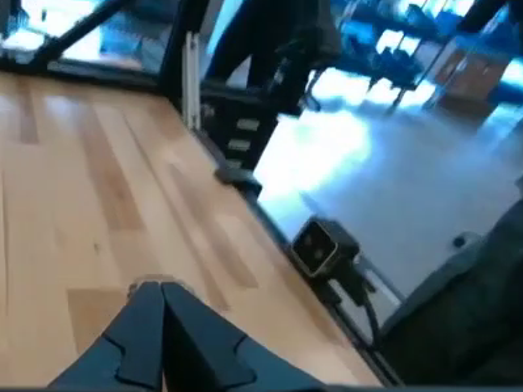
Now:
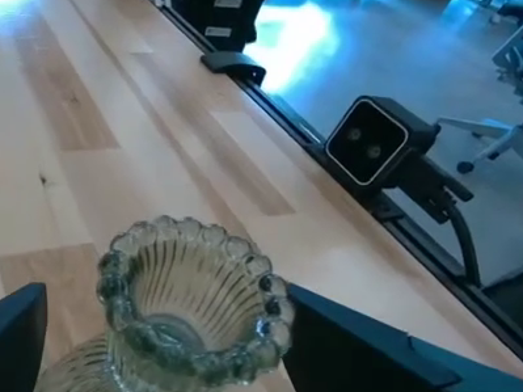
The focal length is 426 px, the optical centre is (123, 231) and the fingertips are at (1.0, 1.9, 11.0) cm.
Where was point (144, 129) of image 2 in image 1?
[165, 220]
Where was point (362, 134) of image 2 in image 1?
[312, 241]
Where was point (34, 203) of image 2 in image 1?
[90, 261]
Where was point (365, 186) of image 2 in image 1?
[312, 277]
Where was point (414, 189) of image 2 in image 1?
[344, 282]
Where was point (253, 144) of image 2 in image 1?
[241, 239]
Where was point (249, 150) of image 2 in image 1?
[237, 243]
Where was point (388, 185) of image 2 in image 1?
[330, 277]
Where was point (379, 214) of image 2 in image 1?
[325, 297]
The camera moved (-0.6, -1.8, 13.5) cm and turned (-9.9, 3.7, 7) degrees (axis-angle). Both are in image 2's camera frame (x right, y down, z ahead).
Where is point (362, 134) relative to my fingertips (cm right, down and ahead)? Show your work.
In image 1: (312, 241)
Lens distortion: small
Without the rotation = (312, 241) rotated by (9.9, -3.7, -7) degrees = (278, 146)
Shift in x = 278 - 362 = -84 px
Pixels from centre = 278 - 123 = 155 px
Depth = (focal length · move right - pixels from centre · move ahead) / shift = (426 · (-0.6) - 155 · 13.5) / (-84) = (-255.6 - 2092.5) / (-84) = -2348.1 / (-84) = 28.0 cm
Right of the camera ≈ 15.9 cm
Down from the camera ≈ -6.4 cm
From the fingertips = (right, down, depth) - fingertips = (15.9, -6.4, 28.0) - (1.0, 1.9, 11.0) = (14.9, -8.3, 17.0) cm
Between the fingers? no
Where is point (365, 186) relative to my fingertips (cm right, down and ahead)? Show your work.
In image 1: (312, 277)
Lens distortion: small
Without the rotation = (312, 277) rotated by (9.9, -3.7, -7) degrees = (280, 182)
Shift in x = 280 - 365 = -85 px
Pixels from centre = 280 - 123 = 157 px
Depth = (focal length · move right - pixels from centre · move ahead) / shift = (426 · (-0.6) - 157 · 13.5) / (-85) = (-255.6 - 2119.5) / (-85) = -2375.1 / (-85) = 27.9 cm
Right of the camera = (x - centre x) · depth / focal length = (365 - 123) · 27.9 / 426 = 15.8 cm
Down from the camera = (y - centre y) · depth / focal length = (186 - 231) · 27.9 / 426 = -2.9 cm
From the fingertips = (right, down, depth) - fingertips = (15.8, -2.9, 27.9) - (1.0, 1.9, 11.0) = (14.8, -4.8, 16.9) cm
Between the fingers? no
